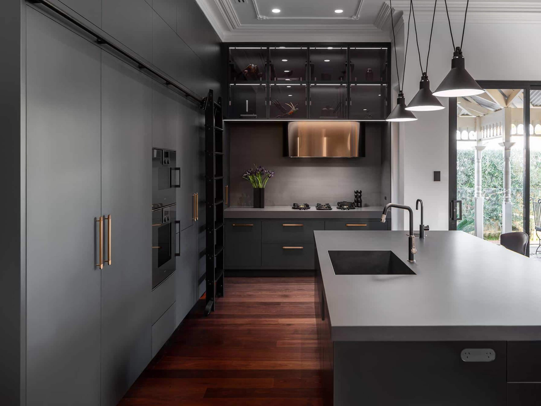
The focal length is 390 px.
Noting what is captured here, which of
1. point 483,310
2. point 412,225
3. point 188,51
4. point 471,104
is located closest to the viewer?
point 483,310

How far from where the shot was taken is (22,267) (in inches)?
52.2

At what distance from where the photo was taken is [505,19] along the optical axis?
164 inches

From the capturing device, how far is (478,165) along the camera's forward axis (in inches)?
169

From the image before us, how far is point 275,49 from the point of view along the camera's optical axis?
482 centimetres

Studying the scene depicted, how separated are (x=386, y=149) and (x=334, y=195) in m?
0.94

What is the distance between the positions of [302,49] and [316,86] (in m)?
0.50

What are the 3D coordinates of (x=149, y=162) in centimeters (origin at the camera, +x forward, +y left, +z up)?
(246, 77, 26)

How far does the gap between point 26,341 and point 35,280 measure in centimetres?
21

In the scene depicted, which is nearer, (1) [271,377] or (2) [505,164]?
(1) [271,377]

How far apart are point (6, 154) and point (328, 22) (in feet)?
13.4

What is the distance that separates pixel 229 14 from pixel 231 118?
1.17m

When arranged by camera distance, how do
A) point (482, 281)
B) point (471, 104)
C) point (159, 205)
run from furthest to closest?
point (471, 104), point (159, 205), point (482, 281)

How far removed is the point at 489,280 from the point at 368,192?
369 centimetres

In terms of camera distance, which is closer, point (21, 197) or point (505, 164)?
point (21, 197)

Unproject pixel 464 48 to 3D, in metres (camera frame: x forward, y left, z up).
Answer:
(4.18, -2.10, 1.66)

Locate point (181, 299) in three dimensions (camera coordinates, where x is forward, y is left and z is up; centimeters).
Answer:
(317, 73, -79)

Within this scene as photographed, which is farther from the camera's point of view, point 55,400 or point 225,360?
point 225,360

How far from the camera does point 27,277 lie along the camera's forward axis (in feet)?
4.44

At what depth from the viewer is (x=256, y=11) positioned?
4.23 meters

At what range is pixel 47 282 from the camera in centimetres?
147

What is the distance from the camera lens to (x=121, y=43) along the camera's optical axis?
203 centimetres

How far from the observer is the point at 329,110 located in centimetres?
480
